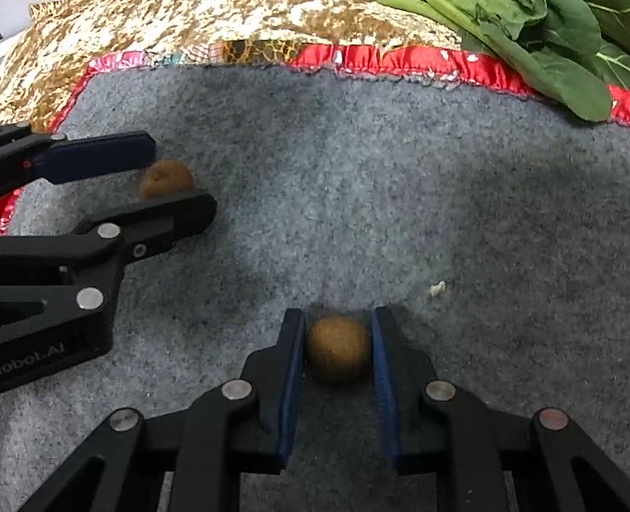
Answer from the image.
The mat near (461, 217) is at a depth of 10.3 centimetres.
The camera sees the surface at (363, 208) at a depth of 11.4 centimetres.
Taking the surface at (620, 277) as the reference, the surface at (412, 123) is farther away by 3.3 centimetres.
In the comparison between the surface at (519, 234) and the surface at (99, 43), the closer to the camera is the surface at (519, 234).
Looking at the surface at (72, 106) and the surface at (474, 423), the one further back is the surface at (72, 106).
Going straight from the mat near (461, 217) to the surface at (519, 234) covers 1.8 centimetres.
